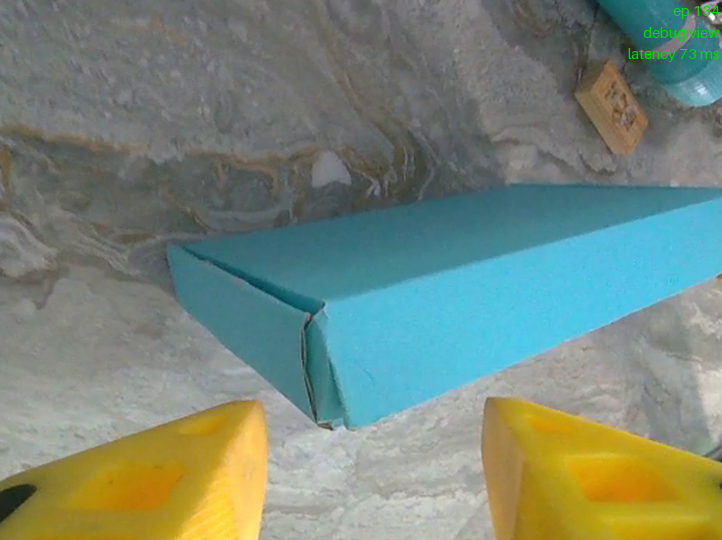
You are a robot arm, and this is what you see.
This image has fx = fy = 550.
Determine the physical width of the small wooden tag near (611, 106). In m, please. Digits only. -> 0.035
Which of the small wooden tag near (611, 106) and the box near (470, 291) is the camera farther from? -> small wooden tag
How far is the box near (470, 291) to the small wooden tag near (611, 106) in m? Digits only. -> 0.267
